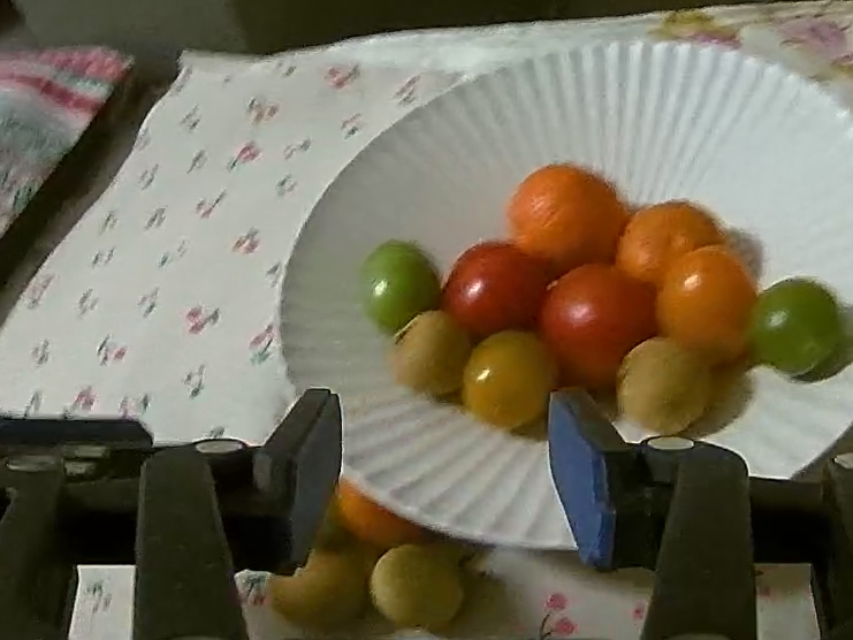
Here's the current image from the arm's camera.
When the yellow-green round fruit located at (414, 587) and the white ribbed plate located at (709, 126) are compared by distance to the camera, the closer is the yellow-green round fruit.
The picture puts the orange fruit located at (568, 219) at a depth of 11 inches.
